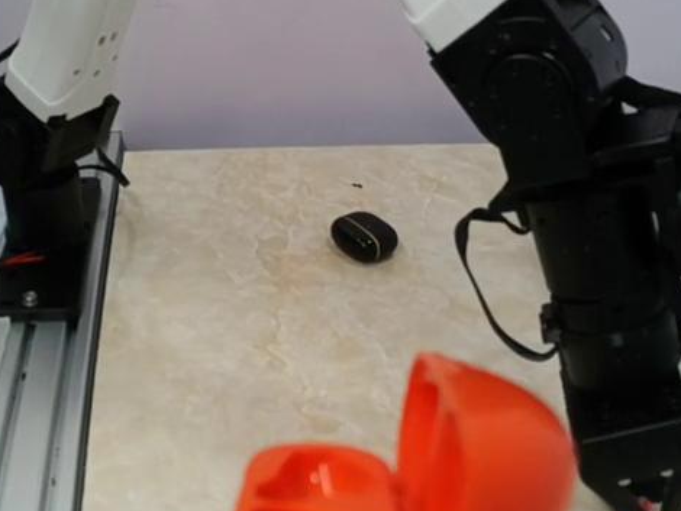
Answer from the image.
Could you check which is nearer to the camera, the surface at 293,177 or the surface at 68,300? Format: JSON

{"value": "surface at 68,300"}

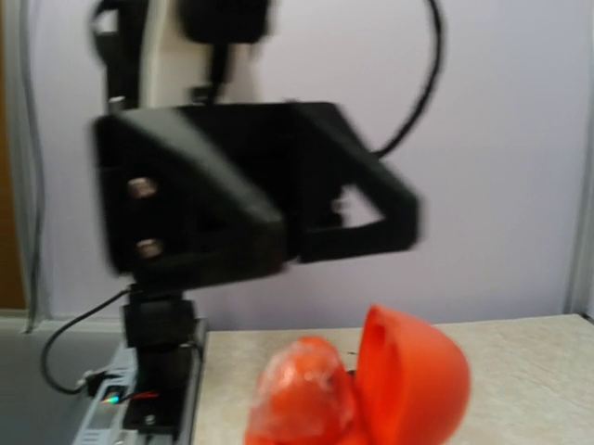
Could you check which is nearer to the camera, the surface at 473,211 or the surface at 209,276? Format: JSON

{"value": "surface at 209,276"}

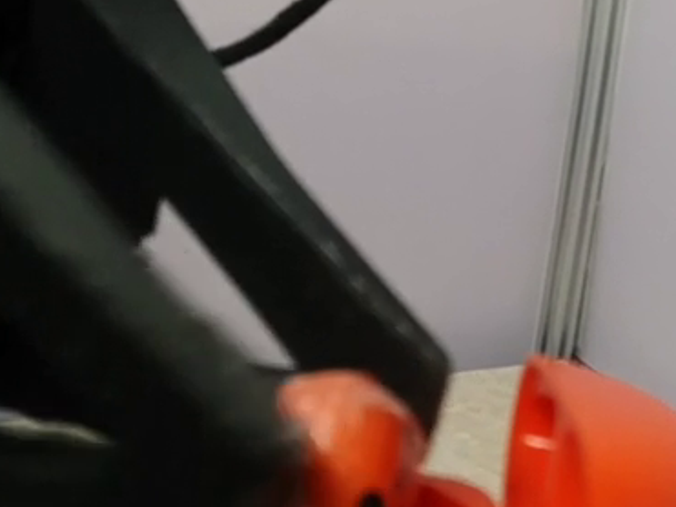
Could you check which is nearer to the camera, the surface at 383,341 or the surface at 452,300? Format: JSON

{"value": "surface at 383,341"}

